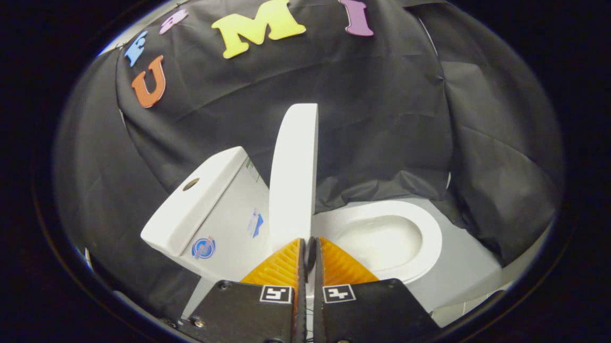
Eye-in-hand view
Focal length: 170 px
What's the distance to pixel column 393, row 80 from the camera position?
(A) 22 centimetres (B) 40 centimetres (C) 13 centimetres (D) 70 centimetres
D
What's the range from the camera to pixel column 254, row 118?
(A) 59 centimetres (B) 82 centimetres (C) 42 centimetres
B
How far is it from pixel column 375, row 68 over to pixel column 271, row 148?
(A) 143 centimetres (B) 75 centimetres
B
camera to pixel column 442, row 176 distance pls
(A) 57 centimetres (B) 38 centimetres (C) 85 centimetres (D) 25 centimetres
C
